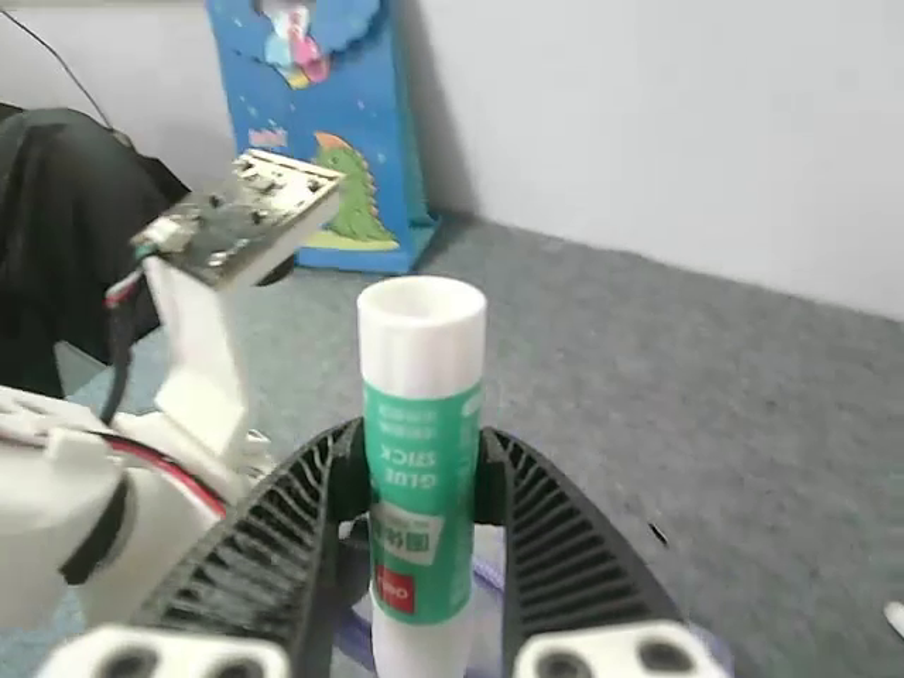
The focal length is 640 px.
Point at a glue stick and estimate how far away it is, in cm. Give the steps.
Position in the image: (420, 452)
Edges: (369, 476), (475, 476)
Apparent size = 475 - 369 = 106 px
True size ≈ 2.0 cm
Distance = focal length · true size / apparent size = 640 · 2.0 / 106 = 12.1 cm
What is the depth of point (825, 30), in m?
0.375
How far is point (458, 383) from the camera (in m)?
0.109
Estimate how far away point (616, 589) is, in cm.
8.7
